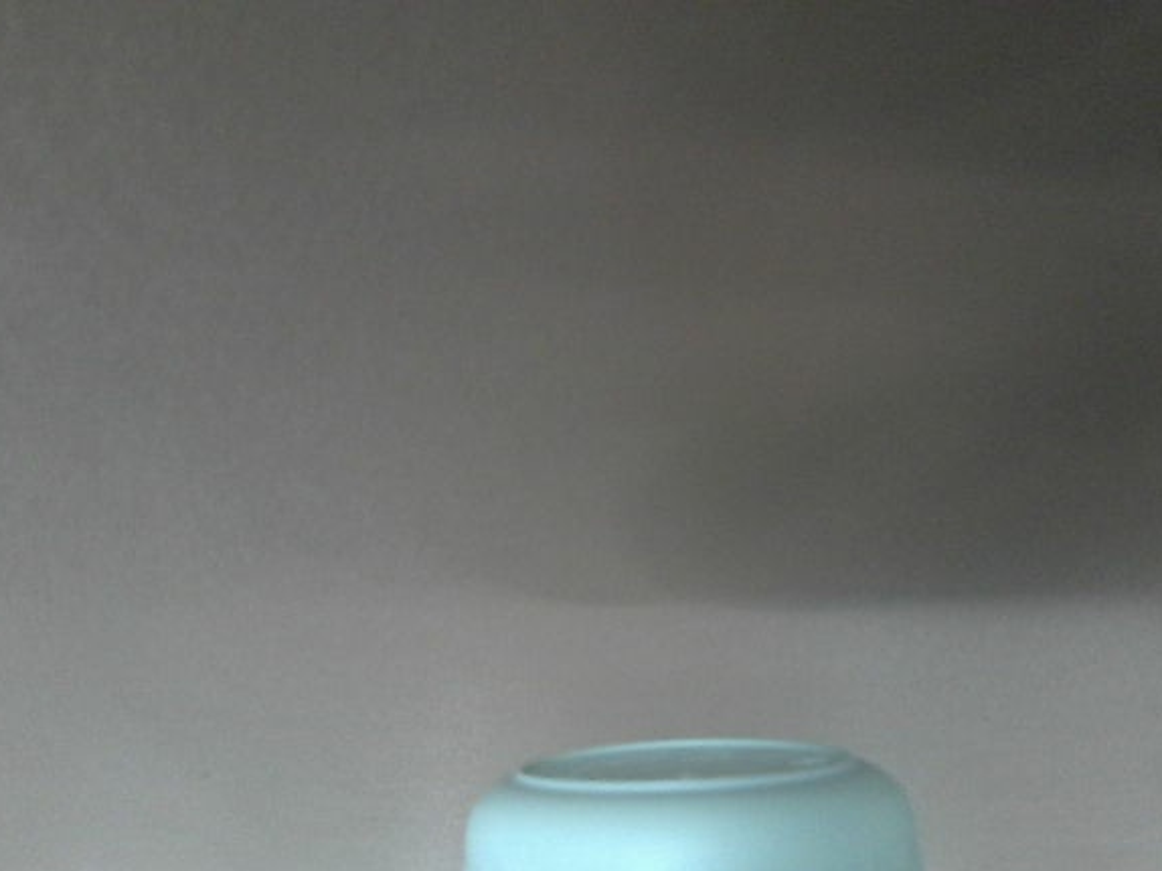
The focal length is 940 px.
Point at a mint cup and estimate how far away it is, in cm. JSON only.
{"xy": [677, 855], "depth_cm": 9.2}
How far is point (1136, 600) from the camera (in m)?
0.146
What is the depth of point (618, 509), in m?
0.123
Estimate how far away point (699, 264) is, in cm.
8.6
